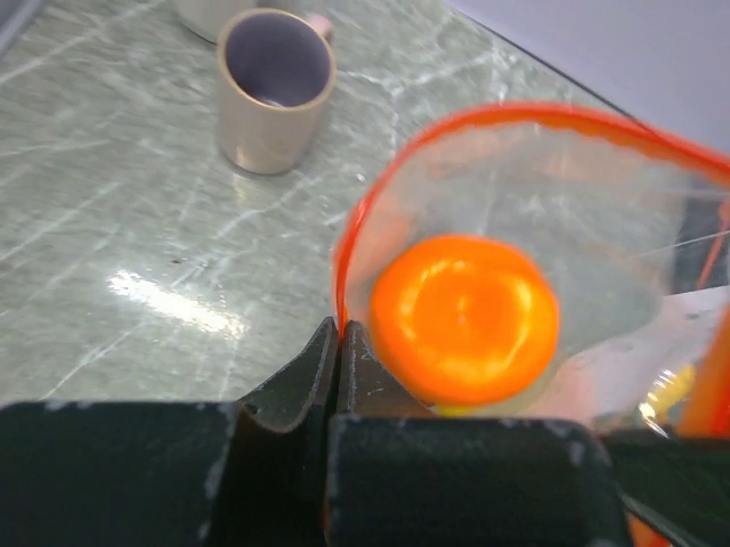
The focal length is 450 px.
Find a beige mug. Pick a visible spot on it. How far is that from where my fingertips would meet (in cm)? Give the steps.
Where the fingertips would meet: at (345, 329), depth ≈ 14.9 cm
Beige mug: at (277, 68), depth ≈ 38.5 cm
Ahead = object depth − fingertip depth = 38.5 − 14.9 = 23.6 cm
Right of the fingertips ≈ -6.8 cm
Down from the fingertips ≈ -19.8 cm
Total distance = √(ahead² + right² + down²) = √(23.6² + (-6.8)² + (-19.8)²) = 31.5 cm
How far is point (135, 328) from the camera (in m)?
0.364
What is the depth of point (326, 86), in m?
0.338
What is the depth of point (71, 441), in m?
0.032
